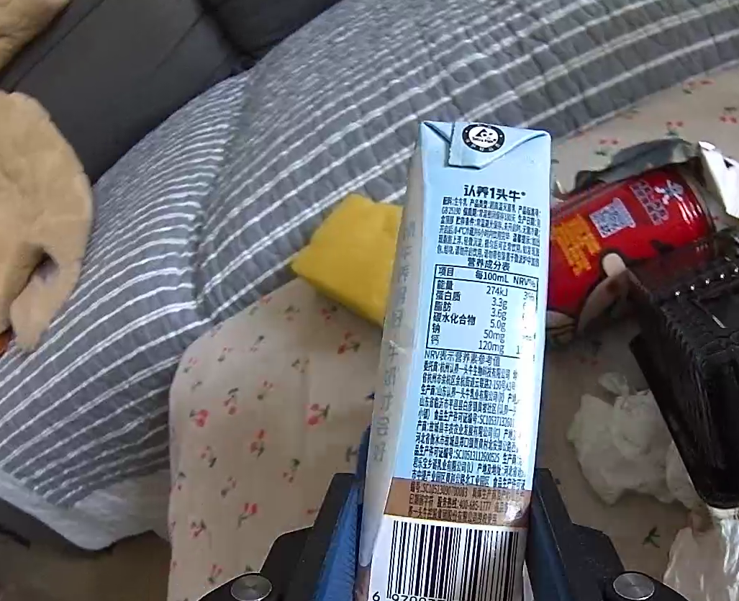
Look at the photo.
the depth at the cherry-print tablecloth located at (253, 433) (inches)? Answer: 11.5
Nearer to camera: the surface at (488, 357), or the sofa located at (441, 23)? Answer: surface at (488, 357)
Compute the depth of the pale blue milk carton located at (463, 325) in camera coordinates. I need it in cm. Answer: 11.3
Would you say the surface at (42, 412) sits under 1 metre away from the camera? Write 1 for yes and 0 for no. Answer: 1
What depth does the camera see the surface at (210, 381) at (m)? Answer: 0.341
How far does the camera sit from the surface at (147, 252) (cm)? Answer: 45.2
